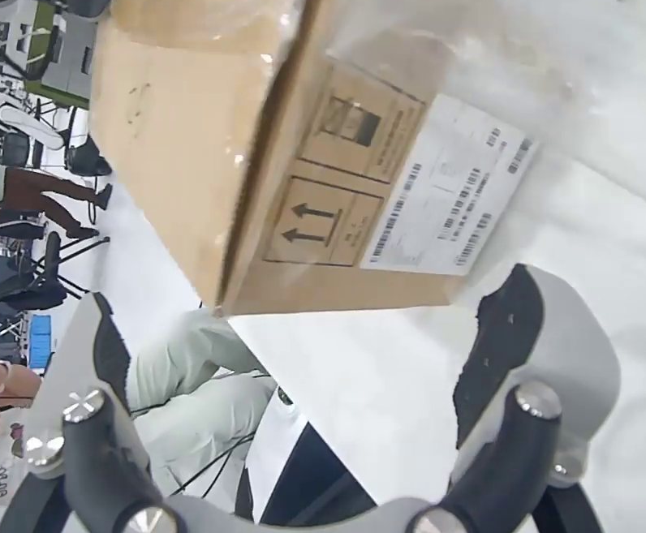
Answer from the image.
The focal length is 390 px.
At what distance from the camera does the surface at column 488, row 462 appear? about 0.066 meters
Give me the range from the camera to the box at pixel column 197, row 103. Write "n/a" for anything that's not in the picture. about 0.154 meters
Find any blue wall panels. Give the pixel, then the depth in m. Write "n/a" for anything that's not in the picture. n/a
